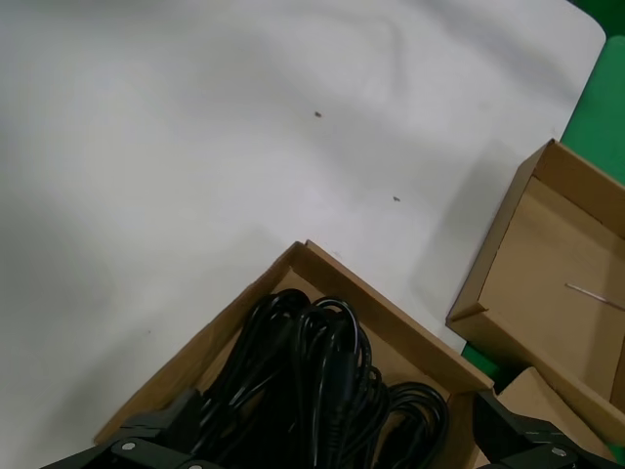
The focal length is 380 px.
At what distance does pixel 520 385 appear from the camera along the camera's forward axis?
0.972 ft

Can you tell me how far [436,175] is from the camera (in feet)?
1.394

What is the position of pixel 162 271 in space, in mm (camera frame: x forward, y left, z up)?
(312, 124, -28)

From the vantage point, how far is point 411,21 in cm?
53.8

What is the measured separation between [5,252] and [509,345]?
404 mm

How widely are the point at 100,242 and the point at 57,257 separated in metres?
0.032

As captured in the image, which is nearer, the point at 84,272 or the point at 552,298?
the point at 84,272

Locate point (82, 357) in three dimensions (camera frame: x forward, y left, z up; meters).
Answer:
(0.273, 0.167, -0.086)

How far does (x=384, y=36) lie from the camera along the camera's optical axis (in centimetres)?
50.8

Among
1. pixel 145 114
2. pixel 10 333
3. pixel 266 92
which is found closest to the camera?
pixel 10 333

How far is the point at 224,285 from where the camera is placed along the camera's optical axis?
0.318 metres

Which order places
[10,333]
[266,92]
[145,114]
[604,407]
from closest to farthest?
[10,333] < [604,407] < [145,114] < [266,92]

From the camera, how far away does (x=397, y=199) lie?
1.305 feet

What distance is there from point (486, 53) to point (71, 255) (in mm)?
576

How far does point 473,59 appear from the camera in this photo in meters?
0.533

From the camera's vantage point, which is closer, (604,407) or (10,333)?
(10,333)

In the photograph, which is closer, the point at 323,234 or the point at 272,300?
the point at 272,300

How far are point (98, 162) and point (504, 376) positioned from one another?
0.408m

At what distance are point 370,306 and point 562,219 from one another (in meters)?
0.291

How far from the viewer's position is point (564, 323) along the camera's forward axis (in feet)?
1.254

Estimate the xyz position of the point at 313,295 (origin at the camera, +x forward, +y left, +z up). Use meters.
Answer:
(0.328, 0.001, -0.050)

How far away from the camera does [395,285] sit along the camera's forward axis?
1.163 ft

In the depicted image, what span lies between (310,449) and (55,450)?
16.9cm
